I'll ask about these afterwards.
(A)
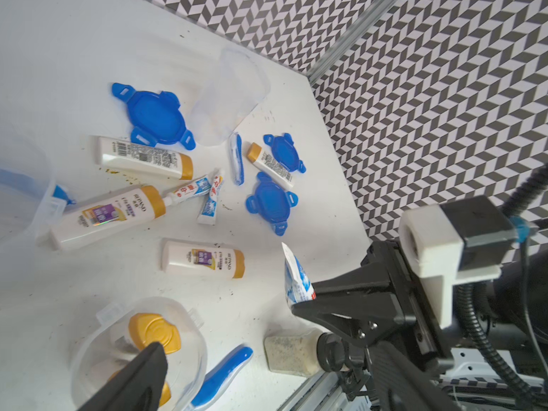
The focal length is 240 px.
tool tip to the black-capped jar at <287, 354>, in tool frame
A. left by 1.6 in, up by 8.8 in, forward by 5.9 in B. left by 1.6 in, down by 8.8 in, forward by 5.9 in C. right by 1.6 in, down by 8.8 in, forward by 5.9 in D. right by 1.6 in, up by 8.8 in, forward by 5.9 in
C. right by 1.6 in, down by 8.8 in, forward by 5.9 in
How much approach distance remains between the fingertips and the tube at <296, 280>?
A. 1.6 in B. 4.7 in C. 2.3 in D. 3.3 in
D. 3.3 in
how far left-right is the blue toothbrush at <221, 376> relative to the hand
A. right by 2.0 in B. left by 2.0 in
B. left by 2.0 in
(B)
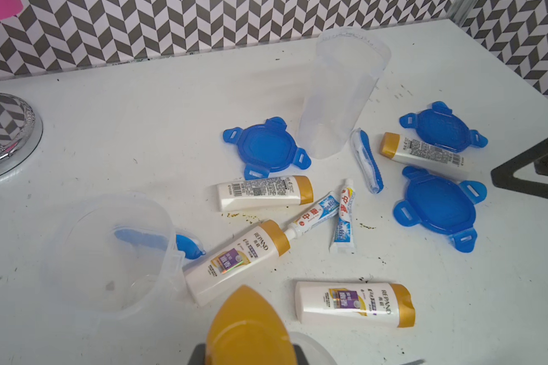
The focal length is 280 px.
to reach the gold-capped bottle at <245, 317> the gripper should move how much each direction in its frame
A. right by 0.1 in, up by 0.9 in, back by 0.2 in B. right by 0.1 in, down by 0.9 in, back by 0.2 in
A. right by 0.1 in, up by 0.9 in, back by 0.2 in
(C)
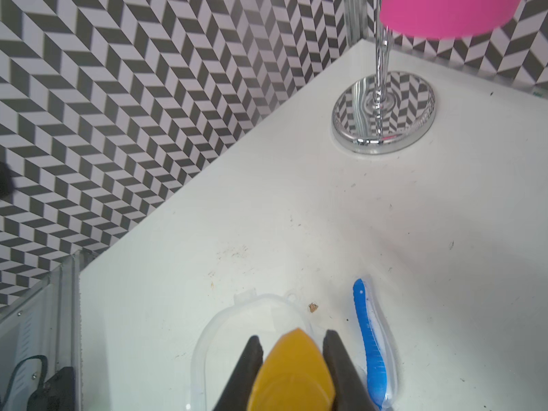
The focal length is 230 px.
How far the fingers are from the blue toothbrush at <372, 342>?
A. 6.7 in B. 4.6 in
A. 6.7 in
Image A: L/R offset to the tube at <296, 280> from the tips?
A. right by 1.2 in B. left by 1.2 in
A. right by 1.2 in
